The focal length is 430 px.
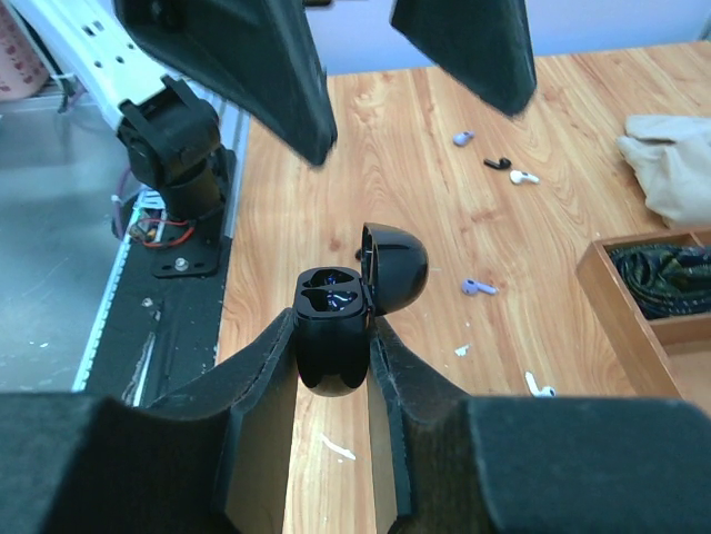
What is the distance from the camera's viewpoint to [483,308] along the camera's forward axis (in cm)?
41.1

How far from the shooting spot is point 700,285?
33.3cm

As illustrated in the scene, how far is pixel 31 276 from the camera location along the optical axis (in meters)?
0.470

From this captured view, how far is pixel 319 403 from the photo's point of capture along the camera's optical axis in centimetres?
36.8

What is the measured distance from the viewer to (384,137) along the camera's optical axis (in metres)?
0.575

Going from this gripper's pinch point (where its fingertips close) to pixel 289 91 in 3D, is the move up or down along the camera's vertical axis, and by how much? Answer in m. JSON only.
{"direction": "up", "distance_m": 0.061}

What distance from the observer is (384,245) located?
117mm

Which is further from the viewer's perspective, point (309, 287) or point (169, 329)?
point (169, 329)

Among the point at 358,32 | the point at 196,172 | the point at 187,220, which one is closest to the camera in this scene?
the point at 196,172

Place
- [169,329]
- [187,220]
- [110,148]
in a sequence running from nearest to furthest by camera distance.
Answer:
[169,329] < [187,220] < [110,148]

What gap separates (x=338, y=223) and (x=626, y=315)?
29.1 cm

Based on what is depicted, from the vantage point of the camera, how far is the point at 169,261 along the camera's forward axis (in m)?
0.464

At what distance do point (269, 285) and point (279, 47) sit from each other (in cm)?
35.9

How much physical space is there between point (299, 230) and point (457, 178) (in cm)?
20.0

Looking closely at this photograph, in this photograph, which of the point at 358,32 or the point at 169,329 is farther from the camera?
the point at 358,32

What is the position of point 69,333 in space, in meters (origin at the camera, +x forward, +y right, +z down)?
(0.424, -0.280, 0.068)

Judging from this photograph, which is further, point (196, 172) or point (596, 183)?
point (596, 183)

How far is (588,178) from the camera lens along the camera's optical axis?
19.86 inches

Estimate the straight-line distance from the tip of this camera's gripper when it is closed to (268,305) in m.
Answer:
0.293

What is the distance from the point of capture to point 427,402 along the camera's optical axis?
7.4 cm

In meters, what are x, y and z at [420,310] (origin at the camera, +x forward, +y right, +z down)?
(0.415, 0.065, 0.045)

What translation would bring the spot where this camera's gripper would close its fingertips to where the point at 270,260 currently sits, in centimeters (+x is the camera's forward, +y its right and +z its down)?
(31.5, -8.1, -2.3)

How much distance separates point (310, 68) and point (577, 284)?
400 millimetres

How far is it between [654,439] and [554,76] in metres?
0.724

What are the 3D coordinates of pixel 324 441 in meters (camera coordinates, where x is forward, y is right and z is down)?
(0.349, -0.022, 0.143)

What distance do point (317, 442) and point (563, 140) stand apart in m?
0.467

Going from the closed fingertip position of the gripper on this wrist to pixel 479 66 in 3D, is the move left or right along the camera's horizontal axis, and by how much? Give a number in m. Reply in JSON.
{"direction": "right", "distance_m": 0.052}
